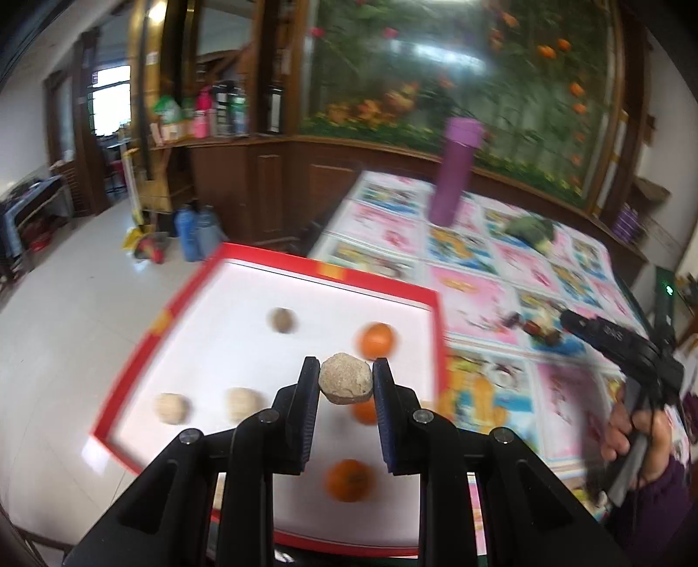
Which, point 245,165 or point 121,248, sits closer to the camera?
point 245,165

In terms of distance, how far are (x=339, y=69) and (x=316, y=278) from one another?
53.33 inches

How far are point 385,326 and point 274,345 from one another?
0.332 ft

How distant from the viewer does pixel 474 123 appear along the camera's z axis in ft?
1.159

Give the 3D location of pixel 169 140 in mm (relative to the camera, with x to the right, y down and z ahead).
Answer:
(-1130, -989, 1233)

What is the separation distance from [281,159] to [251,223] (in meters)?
0.421

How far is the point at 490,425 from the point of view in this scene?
20.3cm

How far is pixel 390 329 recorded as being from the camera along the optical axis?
23.3cm

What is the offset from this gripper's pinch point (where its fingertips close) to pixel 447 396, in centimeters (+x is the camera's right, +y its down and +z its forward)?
(8.2, 4.7, 6.5)

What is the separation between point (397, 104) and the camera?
1065mm

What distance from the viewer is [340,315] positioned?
0.276 metres

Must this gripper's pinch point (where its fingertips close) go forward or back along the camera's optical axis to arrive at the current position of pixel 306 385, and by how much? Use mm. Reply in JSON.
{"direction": "back", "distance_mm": 33}

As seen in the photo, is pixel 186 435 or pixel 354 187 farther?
pixel 354 187

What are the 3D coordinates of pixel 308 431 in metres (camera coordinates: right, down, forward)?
(-0.012, 0.044, 0.079)

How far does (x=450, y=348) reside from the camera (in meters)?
0.270

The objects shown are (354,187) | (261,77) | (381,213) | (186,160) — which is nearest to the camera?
(381,213)

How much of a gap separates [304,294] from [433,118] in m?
1.313

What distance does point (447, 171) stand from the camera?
429 millimetres

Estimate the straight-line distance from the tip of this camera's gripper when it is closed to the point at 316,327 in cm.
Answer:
13.2

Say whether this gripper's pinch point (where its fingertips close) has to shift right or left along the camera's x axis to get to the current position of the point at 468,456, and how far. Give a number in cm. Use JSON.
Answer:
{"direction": "right", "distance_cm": 3.5}

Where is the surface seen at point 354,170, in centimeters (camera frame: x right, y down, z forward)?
(3.9, -65.4, 130.4)

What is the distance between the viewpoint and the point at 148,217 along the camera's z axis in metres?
1.669

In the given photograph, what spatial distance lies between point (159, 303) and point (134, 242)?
858mm

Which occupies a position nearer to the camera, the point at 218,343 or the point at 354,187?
the point at 218,343

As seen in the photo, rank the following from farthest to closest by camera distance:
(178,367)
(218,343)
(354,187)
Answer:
(354,187), (218,343), (178,367)

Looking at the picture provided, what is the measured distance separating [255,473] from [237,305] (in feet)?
0.755

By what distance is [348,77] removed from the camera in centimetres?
104.7
